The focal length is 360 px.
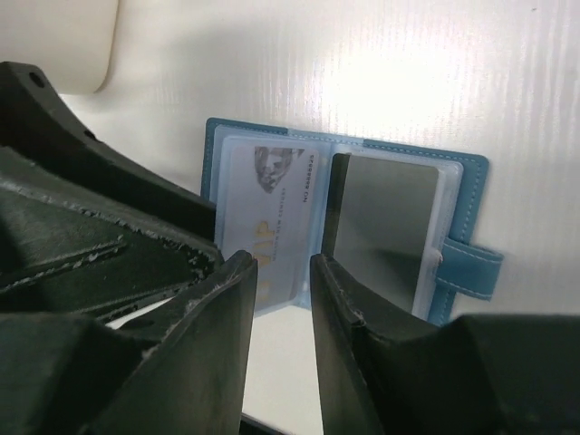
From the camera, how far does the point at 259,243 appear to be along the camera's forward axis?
0.170 metres

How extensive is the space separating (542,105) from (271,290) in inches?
5.83

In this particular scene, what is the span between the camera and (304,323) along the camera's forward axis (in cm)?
21.6

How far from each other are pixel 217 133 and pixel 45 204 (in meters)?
0.122

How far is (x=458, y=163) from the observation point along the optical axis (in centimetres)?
15.5

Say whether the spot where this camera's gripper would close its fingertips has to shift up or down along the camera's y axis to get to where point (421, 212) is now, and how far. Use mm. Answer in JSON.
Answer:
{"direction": "up", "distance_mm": 20}

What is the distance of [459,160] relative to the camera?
0.160m

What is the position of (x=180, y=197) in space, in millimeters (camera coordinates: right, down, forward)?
(-48, -8, 161)

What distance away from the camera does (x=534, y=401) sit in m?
0.029

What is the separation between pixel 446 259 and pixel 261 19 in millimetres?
161

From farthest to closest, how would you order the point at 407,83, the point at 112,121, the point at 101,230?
the point at 112,121
the point at 407,83
the point at 101,230

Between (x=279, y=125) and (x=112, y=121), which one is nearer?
(x=279, y=125)

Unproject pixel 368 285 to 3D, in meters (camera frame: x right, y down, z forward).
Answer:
(0.041, 0.036, 0.180)

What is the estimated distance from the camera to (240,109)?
0.214 meters

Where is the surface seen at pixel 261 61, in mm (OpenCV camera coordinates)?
(-15, -88, 202)

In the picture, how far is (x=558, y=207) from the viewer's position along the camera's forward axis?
14.6cm

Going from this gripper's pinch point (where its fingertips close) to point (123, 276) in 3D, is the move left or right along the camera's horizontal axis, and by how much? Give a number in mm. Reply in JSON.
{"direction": "left", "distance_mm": 56}

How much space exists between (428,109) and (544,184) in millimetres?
58

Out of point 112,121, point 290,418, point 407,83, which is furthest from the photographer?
point 112,121

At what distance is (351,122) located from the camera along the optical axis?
18.3cm

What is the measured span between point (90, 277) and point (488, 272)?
0.523 ft

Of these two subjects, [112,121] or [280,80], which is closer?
[280,80]

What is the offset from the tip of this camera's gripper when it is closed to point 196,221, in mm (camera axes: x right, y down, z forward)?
(-40, -15, 16)

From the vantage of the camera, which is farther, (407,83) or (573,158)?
(407,83)

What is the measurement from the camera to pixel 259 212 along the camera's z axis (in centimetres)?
16.4

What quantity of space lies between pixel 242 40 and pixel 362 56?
7.5 cm

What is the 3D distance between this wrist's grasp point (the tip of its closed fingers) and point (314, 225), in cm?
4.9
